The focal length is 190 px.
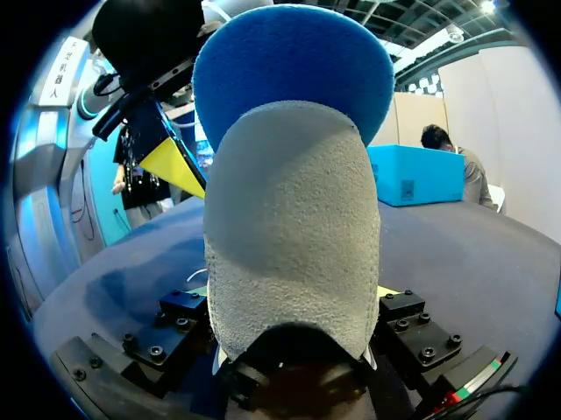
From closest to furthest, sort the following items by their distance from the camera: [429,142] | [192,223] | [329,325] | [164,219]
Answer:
[329,325] < [192,223] < [164,219] < [429,142]

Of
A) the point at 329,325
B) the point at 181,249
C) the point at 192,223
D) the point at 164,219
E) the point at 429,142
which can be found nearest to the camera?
the point at 329,325

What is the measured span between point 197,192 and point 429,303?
0.183 metres

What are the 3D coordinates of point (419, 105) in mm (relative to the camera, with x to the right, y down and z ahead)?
(1738, -1510, 1756)

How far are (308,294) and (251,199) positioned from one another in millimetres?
34

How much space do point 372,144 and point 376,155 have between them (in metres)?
2.017

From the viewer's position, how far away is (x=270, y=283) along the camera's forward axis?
5.3 centimetres

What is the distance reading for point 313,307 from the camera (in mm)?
52

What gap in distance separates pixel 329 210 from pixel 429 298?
14.4 cm

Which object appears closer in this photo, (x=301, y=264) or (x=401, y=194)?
(x=301, y=264)

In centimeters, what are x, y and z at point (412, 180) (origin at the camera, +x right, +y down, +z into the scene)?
(27.7, -8.0, 36.0)

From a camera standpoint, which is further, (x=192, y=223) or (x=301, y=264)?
(x=192, y=223)

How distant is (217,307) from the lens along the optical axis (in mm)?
56

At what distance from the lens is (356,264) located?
0.056 m

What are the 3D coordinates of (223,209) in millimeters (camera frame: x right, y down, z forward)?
(-22, -2, 57)

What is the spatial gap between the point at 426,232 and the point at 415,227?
0.024 meters

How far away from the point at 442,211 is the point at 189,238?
0.523 meters

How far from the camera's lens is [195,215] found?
1.396 ft

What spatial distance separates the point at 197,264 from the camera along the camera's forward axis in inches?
7.96

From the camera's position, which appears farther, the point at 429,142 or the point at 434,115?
the point at 434,115

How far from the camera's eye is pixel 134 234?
307 mm

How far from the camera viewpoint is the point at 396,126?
203.9cm

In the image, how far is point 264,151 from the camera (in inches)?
2.16
